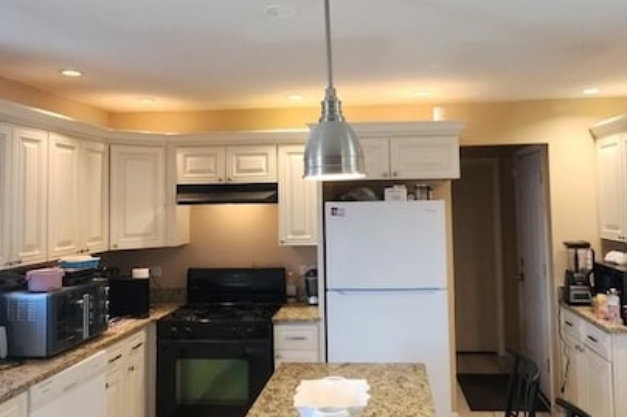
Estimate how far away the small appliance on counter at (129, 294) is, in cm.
386.7
